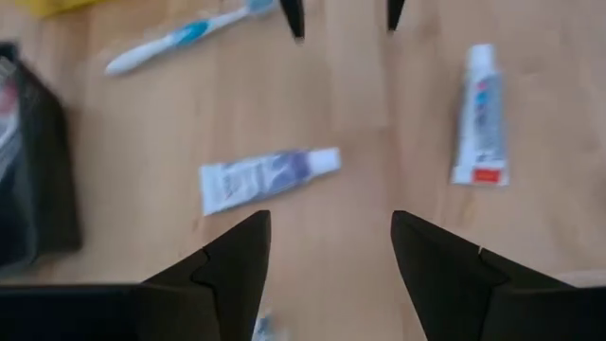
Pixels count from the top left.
### Tell me whether the hand should shift up or down, as the wrist camera sees it, to point at the blue-white toothbrush. Reply in plain English.
Up in the wrist-cam view.

### What side-to-side motion aligns the claw with the blue-white toothbrush? In centimeters, please. Reply in plain English.
Roughly 10.1 cm to the left for the blue-white toothbrush.

### Is 9 cm more than the distance from the fingertips to the black basket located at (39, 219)?
Nope.

